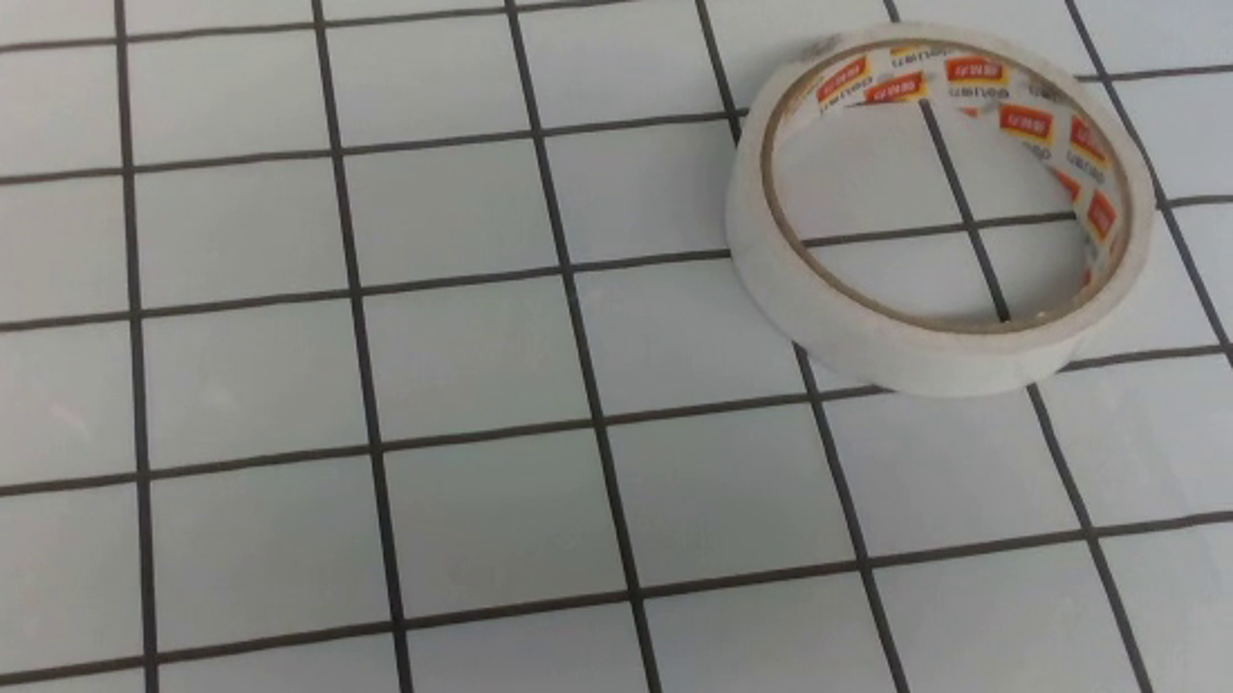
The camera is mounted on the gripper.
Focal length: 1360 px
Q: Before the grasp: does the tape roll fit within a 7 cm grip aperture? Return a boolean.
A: False
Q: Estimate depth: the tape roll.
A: Estimated at 35.8 cm.
